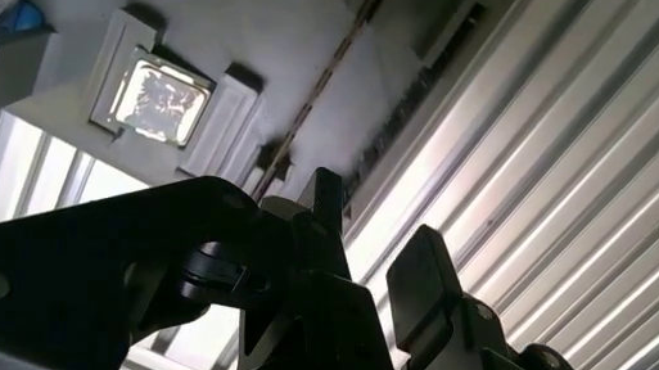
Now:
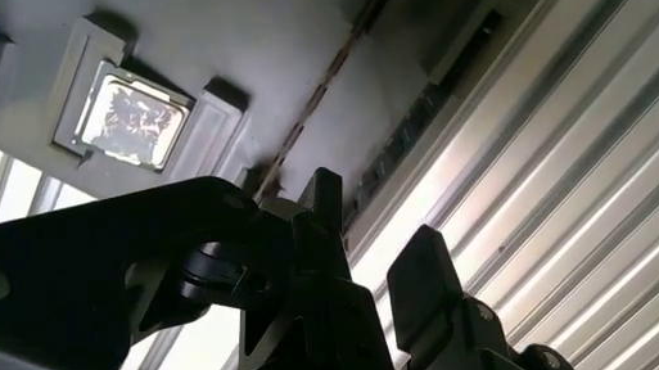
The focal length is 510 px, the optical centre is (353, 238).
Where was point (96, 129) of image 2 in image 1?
[129, 108]
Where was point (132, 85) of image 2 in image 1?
[161, 69]
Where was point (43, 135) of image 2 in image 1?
[80, 114]
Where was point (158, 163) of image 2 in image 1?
[182, 140]
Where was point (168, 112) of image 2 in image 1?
[192, 93]
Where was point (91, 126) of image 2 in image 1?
[125, 106]
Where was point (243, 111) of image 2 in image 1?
[258, 92]
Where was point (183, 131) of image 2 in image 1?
[205, 111]
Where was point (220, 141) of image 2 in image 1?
[237, 120]
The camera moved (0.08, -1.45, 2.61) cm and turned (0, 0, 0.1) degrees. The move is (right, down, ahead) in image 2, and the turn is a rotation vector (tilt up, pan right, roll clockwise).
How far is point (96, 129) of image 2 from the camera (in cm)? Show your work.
In image 1: (129, 108)
Lens distortion: small
Without the rotation = (129, 108) rotated by (0, 0, -0.1) degrees = (129, 108)
Parallax in x = 129 − 96 = 33 px
Pixels from centre = 129 − 353 = -224 px
Depth = (focal length × move right − pixels from centre × move ahead) / parallax = (510 × 0.08 − (-224) × 2.61) / 33 = (40.8 − (-584.64)) / 33 = 625.44 / 33 = 19.0 cm
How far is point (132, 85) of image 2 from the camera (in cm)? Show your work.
In image 1: (161, 69)
Lens distortion: small
Without the rotation = (161, 69) rotated by (0, 0, -0.1) degrees = (161, 69)
Parallax in x = 161 − 132 = 29 px
Pixels from centre = 161 − 353 = -192 px
Depth = (focal length × move right − pixels from centre × move ahead) / parallax = (510 × 0.08 − (-192) × 2.61) / 29 = (40.8 − (-501.12)) / 29 = 541.92 / 29 = 18.7 cm
